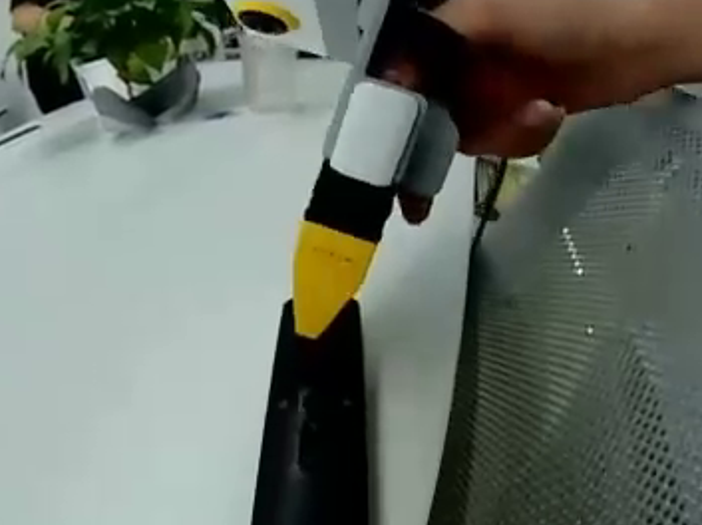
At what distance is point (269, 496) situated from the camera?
0.365ft

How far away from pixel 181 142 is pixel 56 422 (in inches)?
16.05

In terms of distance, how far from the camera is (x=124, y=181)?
0.375m

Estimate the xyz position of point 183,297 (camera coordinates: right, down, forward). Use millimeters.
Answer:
(-92, 17, 220)

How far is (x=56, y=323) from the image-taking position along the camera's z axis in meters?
0.198

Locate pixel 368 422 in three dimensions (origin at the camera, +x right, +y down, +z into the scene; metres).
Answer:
(0.008, 0.062, 0.156)

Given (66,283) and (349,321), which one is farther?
(66,283)

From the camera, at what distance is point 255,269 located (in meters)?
0.244

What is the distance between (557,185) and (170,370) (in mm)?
217

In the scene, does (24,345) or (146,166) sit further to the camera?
(146,166)

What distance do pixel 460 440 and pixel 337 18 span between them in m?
0.177

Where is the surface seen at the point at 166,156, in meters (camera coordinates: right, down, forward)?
(-0.203, -0.128, 0.434)

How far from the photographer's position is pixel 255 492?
118 millimetres

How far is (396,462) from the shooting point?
0.460 ft

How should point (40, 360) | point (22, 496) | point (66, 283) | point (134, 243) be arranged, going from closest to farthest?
point (22, 496)
point (40, 360)
point (66, 283)
point (134, 243)

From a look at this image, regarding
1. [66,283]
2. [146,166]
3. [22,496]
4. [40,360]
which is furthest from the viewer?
[146,166]

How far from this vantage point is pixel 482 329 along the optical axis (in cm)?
21.3

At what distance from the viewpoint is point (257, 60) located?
0.550 meters

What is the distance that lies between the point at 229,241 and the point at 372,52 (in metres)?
0.182

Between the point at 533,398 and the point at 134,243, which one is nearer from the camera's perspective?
the point at 533,398

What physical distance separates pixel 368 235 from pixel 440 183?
33mm

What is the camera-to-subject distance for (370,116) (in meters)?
0.122

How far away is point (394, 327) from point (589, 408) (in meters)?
0.102
